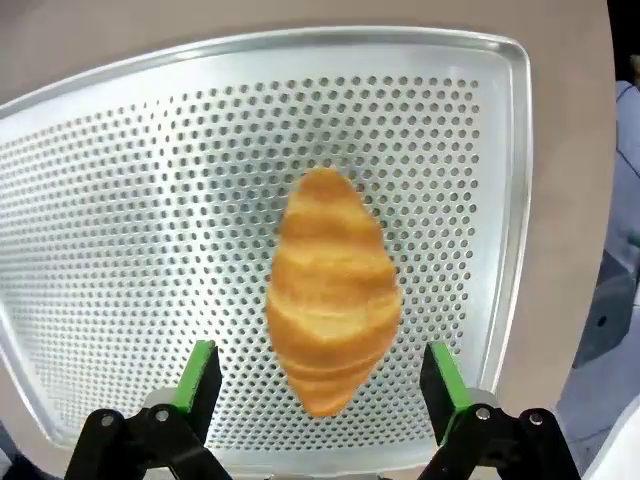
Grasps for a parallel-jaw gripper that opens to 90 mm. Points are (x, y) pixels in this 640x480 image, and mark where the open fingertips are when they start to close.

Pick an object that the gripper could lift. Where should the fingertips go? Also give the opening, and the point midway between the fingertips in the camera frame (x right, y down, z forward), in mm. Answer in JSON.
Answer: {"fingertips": [[247, 290], [409, 321]], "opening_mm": 89, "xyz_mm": [5, 31, 189]}

